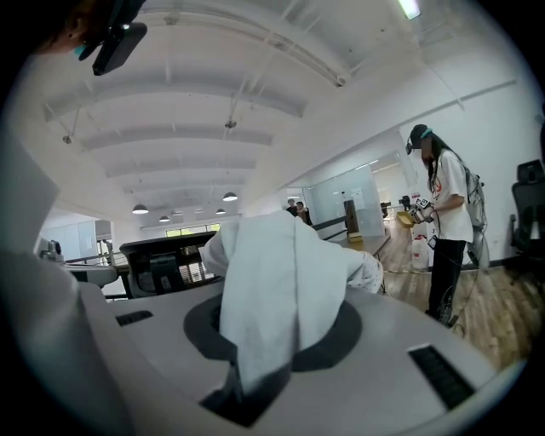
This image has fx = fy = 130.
[request] The surface at 367,125 or the surface at 186,181, farther from camera? Answer in a sentence.
[reply] Seen from the camera, of the surface at 367,125 and the surface at 186,181 the further one is the surface at 186,181.
[request] Distance, the surface at 186,181 to the surface at 388,192 in m? Answer in a sentence.
[reply] The estimated distance from the surface at 388,192 to the surface at 186,181 is 7.30 m.
[request] which is deeper the surface at 388,192 or the surface at 219,180
Answer in a sentence.
[reply] Ranking the surface at 388,192 and the surface at 219,180 by depth, the farther comes out as the surface at 219,180.
[request] What's the 3D distance the surface at 219,180 to the surface at 303,137 in m? Answer in a sentence.
[reply] In the real scene, the surface at 219,180 and the surface at 303,137 are separated by 4.11 m, point to point.
[request] Camera distance of the surface at 228,123 in m? Answer in a sentence.
[reply] From the look of it, the surface at 228,123 is 1.98 m from the camera.
[request] Report the depth value at the surface at 303,137. Measure in m. Answer in a sentence.
[reply] Measured from the camera, the surface at 303,137 is 2.97 m away.
[request] What distance separates the surface at 332,125 from the camera in m? Answer in a sentence.
[reply] The range from the camera to the surface at 332,125 is 2.25 m.
